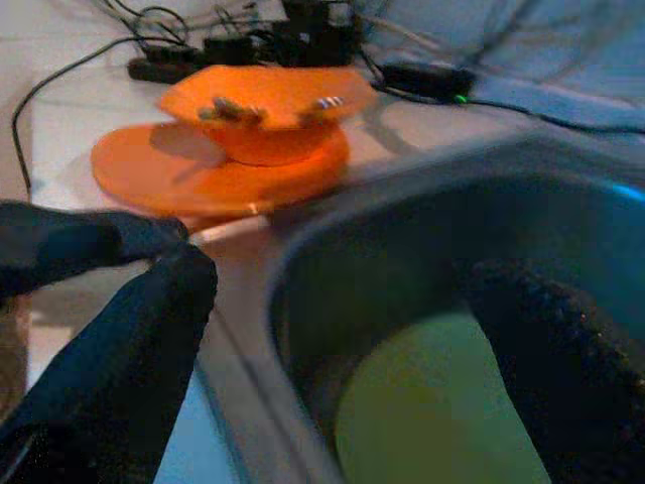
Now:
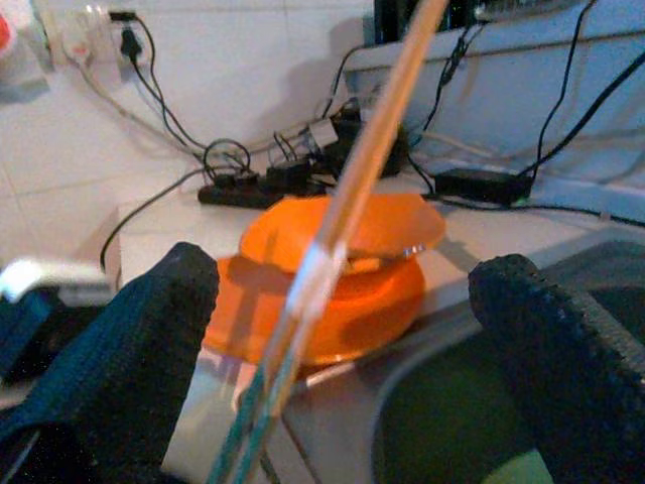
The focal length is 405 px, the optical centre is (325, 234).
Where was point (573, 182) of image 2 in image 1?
[512, 79]
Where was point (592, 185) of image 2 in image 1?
[528, 84]
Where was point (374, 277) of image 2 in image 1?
[299, 145]
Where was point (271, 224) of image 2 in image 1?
[198, 86]
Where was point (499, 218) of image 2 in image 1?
[438, 112]
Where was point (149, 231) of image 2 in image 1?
[69, 99]
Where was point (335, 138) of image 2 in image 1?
[283, 16]
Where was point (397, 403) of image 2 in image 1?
[306, 257]
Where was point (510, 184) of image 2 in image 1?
[452, 77]
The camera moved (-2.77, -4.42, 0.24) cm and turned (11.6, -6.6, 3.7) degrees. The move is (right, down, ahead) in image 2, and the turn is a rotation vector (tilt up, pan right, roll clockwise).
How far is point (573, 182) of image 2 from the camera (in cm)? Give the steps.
Same point in image 1: (512, 79)
Lens distortion: small
Corrected for the turn = (512, 79) rotated by (-11.6, 6.6, -3.7) degrees = (551, 148)
Shift in y = 148 - 182 = -34 px
Pixels from centre = 148 - 234 = -86 px
Depth = (focal length * move down - pixels from centre * move ahead) / shift = (405 * (-4.42) - (-86) * 0.24) / (-34) = (-1790.1 - (-20.64)) / (-34) = -1769.46 / (-34) = 52.0 cm
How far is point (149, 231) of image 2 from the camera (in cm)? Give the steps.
Same point in image 1: (69, 99)
Lens distortion: small
Corrected for the turn = (69, 99) rotated by (-11.6, 6.6, -3.7) degrees = (134, 204)
Shift in y = 204 - 231 = -27 px
Pixels from centre = 204 - 234 = -30 px
Depth = (focal length * move down - pixels from centre * move ahead) / shift = (405 * (-4.42) - (-30) * 0.24) / (-27) = (-1790.1 - (-7.2)) / (-27) = -1782.9 / (-27) = 66.0 cm
